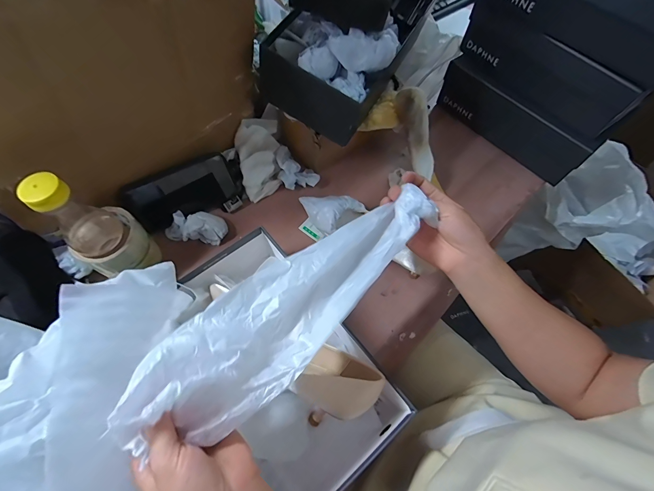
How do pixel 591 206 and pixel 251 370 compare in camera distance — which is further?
pixel 591 206

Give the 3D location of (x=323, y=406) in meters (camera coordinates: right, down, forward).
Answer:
(-0.003, 0.180, 0.352)

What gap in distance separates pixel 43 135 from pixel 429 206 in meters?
0.437

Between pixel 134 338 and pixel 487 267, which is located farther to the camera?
pixel 487 267

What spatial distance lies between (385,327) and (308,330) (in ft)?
0.697

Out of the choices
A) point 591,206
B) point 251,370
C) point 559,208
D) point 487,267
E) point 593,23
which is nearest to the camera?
point 251,370

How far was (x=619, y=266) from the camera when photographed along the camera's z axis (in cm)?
93.8

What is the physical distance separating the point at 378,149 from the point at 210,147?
12.51 inches

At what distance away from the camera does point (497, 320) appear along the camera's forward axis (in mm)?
346

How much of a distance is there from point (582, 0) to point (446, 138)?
0.260 m

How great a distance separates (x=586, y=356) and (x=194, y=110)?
583mm

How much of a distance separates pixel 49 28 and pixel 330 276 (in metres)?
0.361

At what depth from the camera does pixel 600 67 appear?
0.457m

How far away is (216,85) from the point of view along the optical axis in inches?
17.93

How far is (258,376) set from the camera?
25.5cm

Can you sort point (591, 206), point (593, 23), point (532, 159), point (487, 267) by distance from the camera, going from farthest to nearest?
point (591, 206)
point (532, 159)
point (593, 23)
point (487, 267)

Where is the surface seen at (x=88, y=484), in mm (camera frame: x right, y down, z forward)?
(-159, 158, 209)

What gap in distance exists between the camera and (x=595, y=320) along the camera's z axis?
3.226ft

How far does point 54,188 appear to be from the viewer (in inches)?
13.02

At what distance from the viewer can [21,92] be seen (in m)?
0.321

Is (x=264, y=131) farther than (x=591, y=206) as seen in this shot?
No

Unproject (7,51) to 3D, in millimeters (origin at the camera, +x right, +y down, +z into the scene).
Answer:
(-297, -180, 292)

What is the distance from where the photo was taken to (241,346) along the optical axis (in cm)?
24.4
